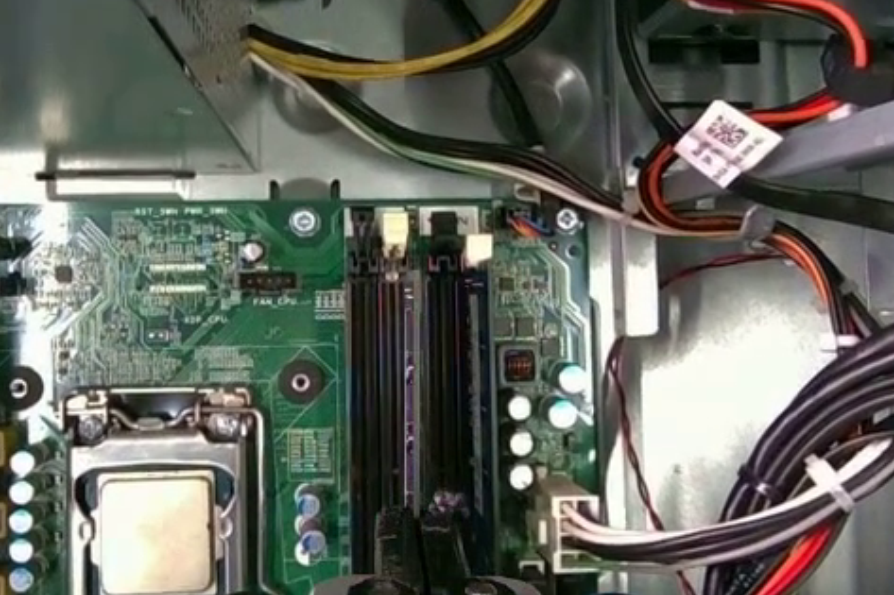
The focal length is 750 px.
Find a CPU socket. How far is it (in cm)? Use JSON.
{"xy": [167, 482], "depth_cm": 19.5}
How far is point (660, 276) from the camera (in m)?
0.224
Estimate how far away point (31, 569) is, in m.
0.195
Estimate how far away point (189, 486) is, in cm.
19.5
